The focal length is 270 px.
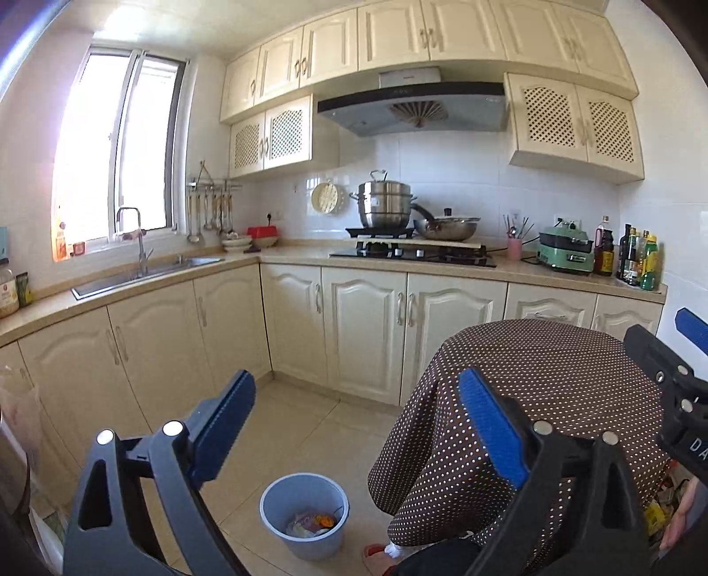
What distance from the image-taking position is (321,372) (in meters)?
1.430

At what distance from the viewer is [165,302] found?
3.034 feet

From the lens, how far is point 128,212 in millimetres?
1040

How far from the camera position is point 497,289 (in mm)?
938

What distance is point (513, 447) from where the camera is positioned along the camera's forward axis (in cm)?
6.9

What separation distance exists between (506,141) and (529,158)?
0.256 metres

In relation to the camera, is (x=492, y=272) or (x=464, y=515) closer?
(x=464, y=515)

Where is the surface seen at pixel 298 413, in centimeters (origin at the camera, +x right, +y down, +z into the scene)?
(-30.6, 62.6, 134.0)

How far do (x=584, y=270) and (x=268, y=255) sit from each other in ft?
5.029

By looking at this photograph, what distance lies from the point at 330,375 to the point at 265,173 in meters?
1.414

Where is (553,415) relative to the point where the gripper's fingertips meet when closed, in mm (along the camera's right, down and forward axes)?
(288, 139, 161)

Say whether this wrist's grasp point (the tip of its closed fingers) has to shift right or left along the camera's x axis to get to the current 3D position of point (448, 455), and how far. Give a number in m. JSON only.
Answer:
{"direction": "right", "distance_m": 0.133}

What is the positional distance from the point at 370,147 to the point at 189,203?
1238mm

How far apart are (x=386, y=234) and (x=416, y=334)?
0.519 meters

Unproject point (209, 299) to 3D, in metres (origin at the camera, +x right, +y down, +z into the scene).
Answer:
(-0.687, 0.016, 1.145)

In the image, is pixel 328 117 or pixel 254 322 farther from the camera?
pixel 254 322

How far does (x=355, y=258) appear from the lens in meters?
1.174

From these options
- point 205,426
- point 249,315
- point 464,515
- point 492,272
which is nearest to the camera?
point 205,426

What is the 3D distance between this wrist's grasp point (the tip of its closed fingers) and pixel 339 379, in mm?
1329

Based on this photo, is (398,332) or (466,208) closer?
(398,332)

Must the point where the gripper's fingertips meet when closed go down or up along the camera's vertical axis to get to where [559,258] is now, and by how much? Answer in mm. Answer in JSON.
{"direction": "up", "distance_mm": 191}

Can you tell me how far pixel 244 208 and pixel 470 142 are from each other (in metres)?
1.661

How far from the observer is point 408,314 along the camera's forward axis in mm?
1128

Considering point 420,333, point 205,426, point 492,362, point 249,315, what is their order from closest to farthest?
1. point 205,426
2. point 492,362
3. point 420,333
4. point 249,315

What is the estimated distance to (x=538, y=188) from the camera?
118.0cm

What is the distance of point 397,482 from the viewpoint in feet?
1.735

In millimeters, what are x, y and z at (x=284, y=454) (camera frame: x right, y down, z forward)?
(-322, 709, 1043)
